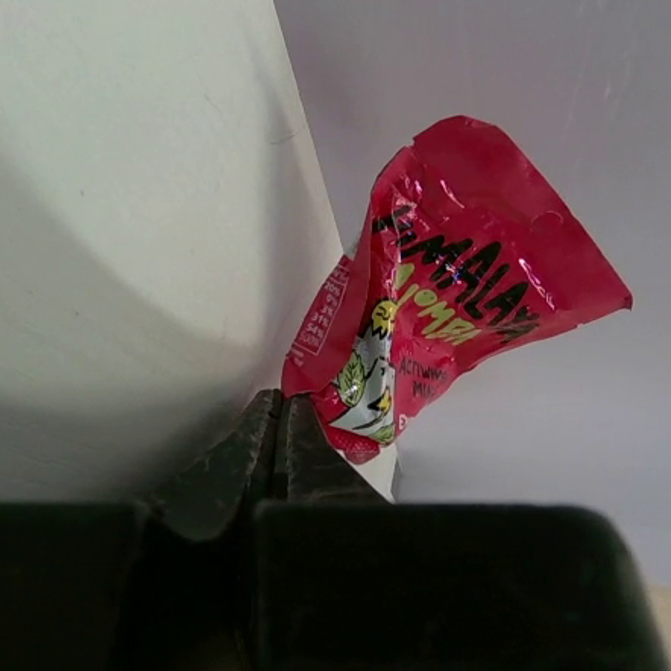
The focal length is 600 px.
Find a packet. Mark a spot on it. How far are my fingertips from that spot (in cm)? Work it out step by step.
Where the fingertips would meet: at (282, 405), depth ≈ 14.9 cm
Packet: at (472, 264), depth ≈ 14.9 cm
Ahead = object depth − fingertip depth = 14.9 − 14.9 = 0.0 cm
Right of the fingertips ≈ 4.8 cm
Down from the fingertips ≈ -3.5 cm
Distance = √(ahead² + right² + down²) = √(0.0² + 4.8² + (-3.5)²) = 5.9 cm
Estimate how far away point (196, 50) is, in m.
0.102
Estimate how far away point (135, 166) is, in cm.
9.0
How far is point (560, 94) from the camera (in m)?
0.159
